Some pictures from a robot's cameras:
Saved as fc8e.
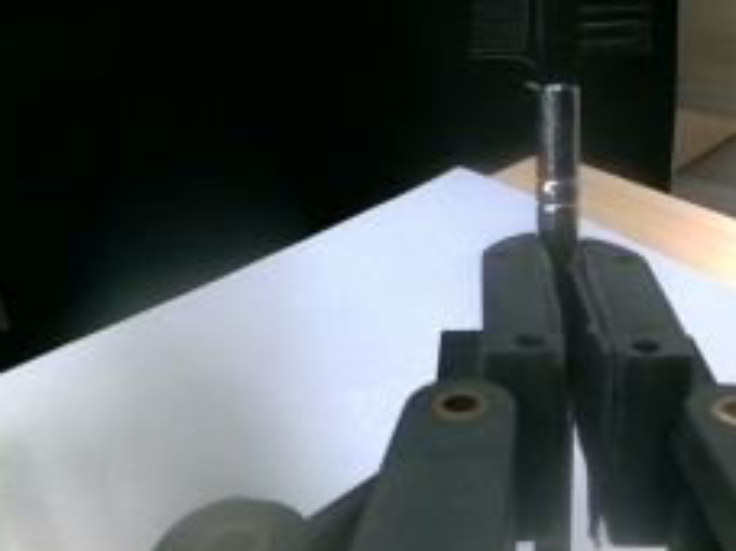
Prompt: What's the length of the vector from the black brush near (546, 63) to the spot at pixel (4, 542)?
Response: Approximately 424 mm.

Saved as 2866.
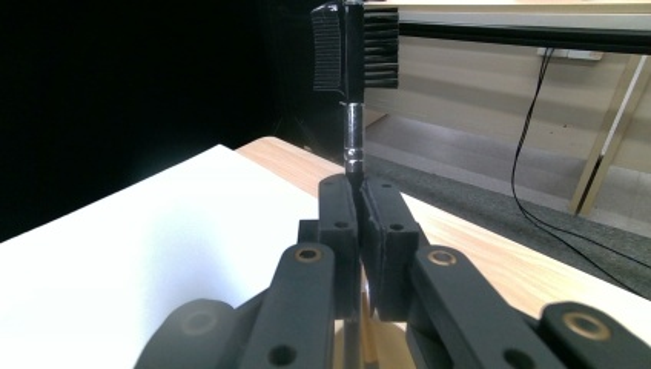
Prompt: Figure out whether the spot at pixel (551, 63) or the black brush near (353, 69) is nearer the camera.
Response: The black brush near (353, 69).

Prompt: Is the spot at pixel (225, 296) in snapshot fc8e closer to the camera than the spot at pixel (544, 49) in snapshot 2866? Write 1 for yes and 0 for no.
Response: 1

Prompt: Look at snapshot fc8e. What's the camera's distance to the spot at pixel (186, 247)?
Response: Approximately 951 mm.

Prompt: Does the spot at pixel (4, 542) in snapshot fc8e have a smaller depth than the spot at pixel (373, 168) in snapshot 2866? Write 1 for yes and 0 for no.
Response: 1

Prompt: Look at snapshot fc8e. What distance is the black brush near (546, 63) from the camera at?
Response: Approximately 81 mm.

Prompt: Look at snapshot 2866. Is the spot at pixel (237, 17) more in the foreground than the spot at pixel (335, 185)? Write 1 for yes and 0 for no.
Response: 0

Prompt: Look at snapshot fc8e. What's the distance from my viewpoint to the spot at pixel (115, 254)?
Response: Approximately 915 mm.

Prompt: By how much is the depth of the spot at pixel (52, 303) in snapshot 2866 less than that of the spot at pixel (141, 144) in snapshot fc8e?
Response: 546 mm.

